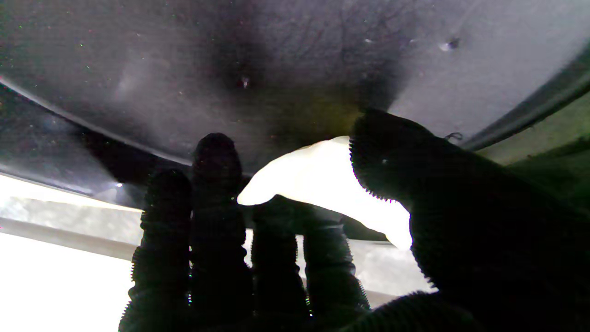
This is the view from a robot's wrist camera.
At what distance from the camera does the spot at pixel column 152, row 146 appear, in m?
0.138 meters.
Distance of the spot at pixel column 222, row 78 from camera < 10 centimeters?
Yes.
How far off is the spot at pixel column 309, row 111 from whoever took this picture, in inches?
3.5 inches.
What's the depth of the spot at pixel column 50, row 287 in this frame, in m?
0.350 meters.
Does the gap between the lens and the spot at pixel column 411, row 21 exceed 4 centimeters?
Yes.
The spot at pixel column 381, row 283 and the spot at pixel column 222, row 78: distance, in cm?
34.3 centimeters.
